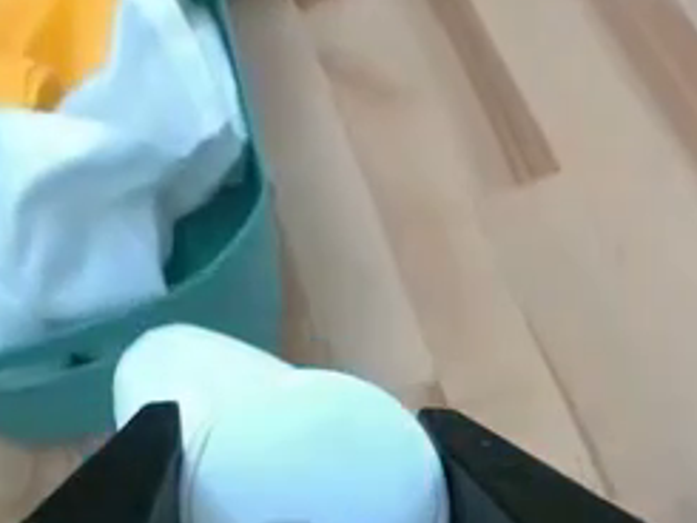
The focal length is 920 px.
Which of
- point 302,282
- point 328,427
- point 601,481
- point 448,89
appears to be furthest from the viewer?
point 448,89

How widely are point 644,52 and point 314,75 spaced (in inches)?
6.46

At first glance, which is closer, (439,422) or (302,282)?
(439,422)

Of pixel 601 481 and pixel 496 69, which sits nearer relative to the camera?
pixel 601 481

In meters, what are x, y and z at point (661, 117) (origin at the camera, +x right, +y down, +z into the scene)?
(0.144, -0.067, 0.455)

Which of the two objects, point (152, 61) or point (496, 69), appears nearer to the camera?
point (152, 61)

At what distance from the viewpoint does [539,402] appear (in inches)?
15.35

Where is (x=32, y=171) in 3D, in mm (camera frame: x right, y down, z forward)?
(-125, -36, 353)

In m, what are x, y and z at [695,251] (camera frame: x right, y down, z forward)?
(0.146, -0.004, 0.417)

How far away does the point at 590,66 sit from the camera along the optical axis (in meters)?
0.476

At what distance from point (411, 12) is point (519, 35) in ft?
0.196

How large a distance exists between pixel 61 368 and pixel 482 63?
272 mm

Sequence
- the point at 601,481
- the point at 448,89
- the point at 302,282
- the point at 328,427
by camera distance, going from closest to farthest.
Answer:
the point at 328,427 → the point at 601,481 → the point at 302,282 → the point at 448,89

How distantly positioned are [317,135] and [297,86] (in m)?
0.036

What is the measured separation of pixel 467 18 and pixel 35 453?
0.315 m

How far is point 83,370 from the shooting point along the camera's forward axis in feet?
1.102

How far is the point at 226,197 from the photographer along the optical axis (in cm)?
44.7

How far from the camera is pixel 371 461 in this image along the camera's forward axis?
0.091 m

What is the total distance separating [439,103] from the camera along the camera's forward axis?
47.8 cm

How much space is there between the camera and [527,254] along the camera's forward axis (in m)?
0.427

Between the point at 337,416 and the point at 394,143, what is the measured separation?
0.385m

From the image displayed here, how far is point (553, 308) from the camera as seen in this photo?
16.20 inches

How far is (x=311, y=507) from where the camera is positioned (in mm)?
89
